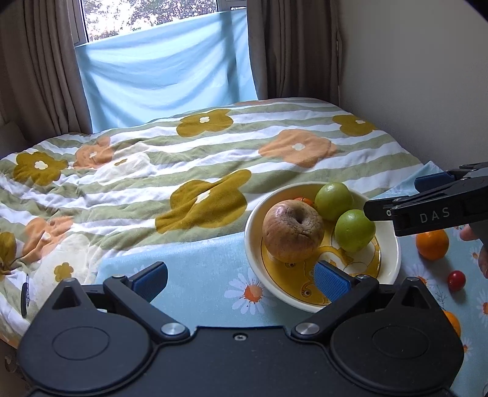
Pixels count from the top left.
Query: Someone sharing the camera's viewpoint is told to glance toward the green fruit at <354, 232>. With 12 o'clock straight ahead, should they glance nearer 3 o'clock or 9 o'clock? Format: JSON
Result: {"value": "3 o'clock"}
Query: If arms enter from the left and right edges of the photo and the nearer arm always does the grasp, should the left arm take the green fruit at <354, 232>? Format: JSON
Result: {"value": "no"}
